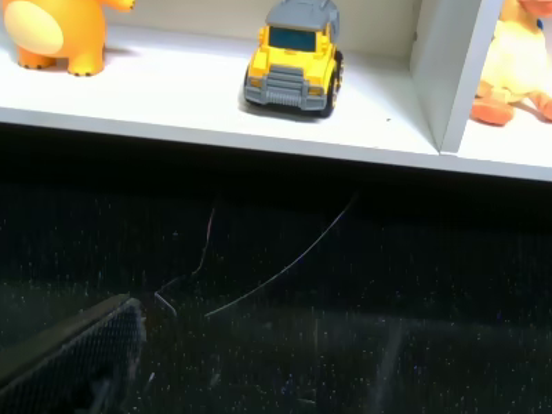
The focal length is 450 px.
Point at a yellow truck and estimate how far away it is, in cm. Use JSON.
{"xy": [294, 68], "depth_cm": 29.3}
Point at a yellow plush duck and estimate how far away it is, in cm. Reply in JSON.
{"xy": [519, 62], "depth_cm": 34.5}
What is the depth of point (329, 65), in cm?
30.2
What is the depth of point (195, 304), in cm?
29.1
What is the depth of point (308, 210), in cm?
38.8
